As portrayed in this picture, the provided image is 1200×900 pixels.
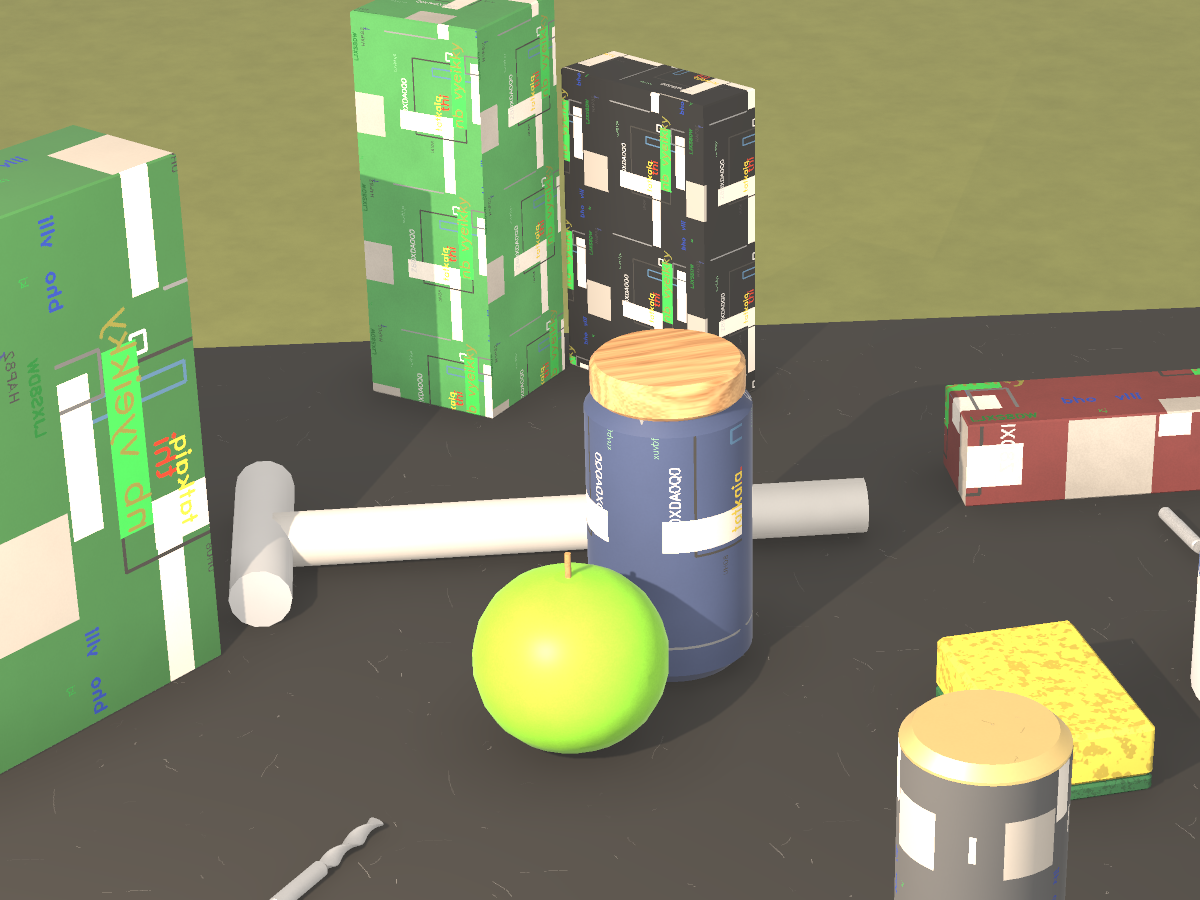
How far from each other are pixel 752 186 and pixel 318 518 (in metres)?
0.282

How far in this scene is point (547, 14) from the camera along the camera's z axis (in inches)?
54.17

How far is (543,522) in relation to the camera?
1.261 meters

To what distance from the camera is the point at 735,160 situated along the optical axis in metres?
1.369

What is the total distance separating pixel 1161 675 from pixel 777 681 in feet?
0.513

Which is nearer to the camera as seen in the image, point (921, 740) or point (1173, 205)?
point (921, 740)

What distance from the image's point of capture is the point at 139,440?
1128 mm

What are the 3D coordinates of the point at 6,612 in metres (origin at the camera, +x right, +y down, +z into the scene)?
(-0.227, 0.062, 1.096)

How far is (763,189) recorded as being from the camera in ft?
11.693

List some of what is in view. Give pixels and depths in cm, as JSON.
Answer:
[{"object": "box", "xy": [658, 203], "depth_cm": 138.3}, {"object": "hammer", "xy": [460, 530], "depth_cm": 125.8}]

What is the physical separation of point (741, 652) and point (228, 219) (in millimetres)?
2420

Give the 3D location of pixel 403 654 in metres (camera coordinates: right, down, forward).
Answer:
(-0.082, 0.085, 1.196)

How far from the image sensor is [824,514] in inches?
50.01

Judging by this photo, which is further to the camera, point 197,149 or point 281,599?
point 197,149

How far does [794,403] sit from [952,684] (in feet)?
1.032

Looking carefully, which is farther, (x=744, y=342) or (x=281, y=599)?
(x=744, y=342)

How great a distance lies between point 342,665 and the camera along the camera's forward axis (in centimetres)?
118.9

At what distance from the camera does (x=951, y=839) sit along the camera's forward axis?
0.862 metres
